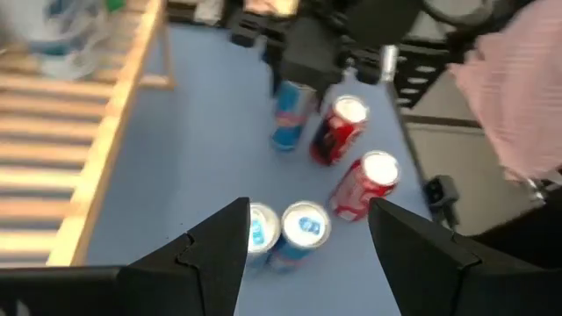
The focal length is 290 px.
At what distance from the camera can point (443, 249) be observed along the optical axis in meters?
0.065

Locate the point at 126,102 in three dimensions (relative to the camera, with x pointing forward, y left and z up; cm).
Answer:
(31.1, 17.2, 6.4)

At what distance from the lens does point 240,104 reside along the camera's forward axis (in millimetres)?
587

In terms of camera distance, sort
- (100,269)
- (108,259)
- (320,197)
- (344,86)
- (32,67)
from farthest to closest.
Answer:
(344,86) → (320,197) → (108,259) → (32,67) → (100,269)

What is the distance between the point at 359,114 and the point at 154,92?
394 millimetres

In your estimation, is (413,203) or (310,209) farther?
(413,203)

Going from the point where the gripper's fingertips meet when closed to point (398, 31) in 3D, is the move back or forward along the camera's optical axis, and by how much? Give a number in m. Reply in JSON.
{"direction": "forward", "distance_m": 0.158}

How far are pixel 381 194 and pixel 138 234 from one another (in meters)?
0.344

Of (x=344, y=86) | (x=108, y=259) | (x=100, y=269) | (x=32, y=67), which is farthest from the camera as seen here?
(x=344, y=86)

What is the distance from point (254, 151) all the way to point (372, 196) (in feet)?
0.761

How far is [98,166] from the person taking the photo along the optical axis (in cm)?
26.4

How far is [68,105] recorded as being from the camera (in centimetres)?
29.4

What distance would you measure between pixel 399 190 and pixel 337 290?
233 mm

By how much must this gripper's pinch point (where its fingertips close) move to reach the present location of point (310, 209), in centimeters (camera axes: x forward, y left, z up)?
(22.5, -2.2, -3.8)

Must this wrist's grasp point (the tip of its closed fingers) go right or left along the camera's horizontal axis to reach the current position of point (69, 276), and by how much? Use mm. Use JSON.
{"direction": "left", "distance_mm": 37}

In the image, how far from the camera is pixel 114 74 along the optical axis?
328 millimetres

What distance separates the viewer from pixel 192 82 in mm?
593

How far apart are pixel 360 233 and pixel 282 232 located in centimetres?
21.5

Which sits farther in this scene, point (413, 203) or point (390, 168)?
point (413, 203)

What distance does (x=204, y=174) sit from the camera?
47.8 cm

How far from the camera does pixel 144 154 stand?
1.550 ft

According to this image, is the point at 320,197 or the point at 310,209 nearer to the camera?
the point at 310,209

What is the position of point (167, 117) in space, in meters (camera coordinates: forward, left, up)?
(0.528, 0.216, 0.081)

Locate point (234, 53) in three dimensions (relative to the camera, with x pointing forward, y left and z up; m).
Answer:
(0.683, 0.117, 0.259)

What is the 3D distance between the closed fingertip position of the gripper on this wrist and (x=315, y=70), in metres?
0.211

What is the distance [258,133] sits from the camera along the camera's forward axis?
1.818ft

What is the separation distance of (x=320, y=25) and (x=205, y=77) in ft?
1.204
